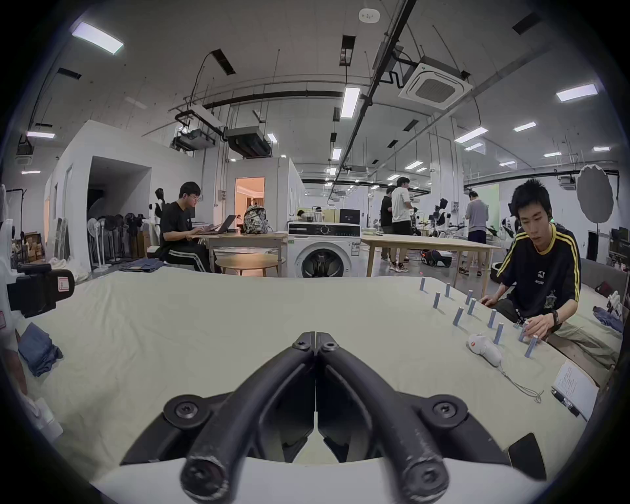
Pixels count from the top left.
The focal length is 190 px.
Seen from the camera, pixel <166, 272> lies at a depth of 2.9 ft.
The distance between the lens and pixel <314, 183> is 24.8 ft.
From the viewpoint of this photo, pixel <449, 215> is 11.1 ft away.
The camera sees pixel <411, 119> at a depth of 17.3 ft.
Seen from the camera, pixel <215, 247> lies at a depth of 5.6 ft.
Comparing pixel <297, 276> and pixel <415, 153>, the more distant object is pixel <415, 153>.
